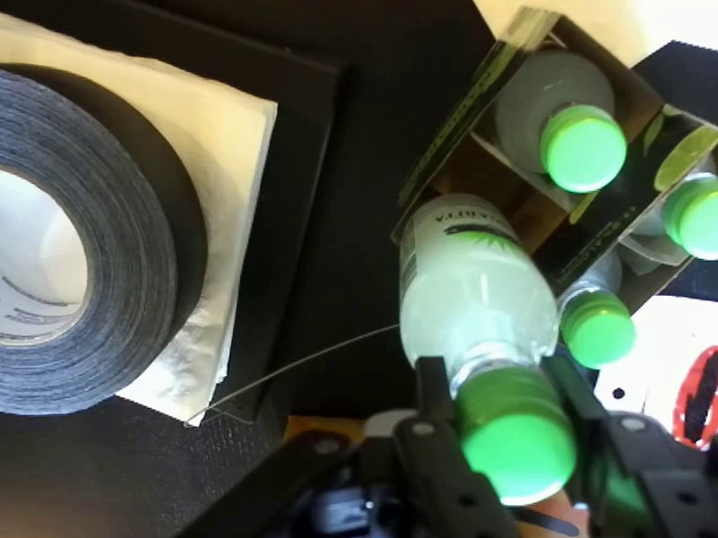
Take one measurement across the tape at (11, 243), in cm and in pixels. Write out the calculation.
Real size ≈ 15.6 cm
Edge pixels: (11, 65), (11, 412)
Apparent size = 412 - 65 = 347 px
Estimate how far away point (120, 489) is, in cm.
50.3
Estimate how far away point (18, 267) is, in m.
0.34
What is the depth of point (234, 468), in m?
0.49
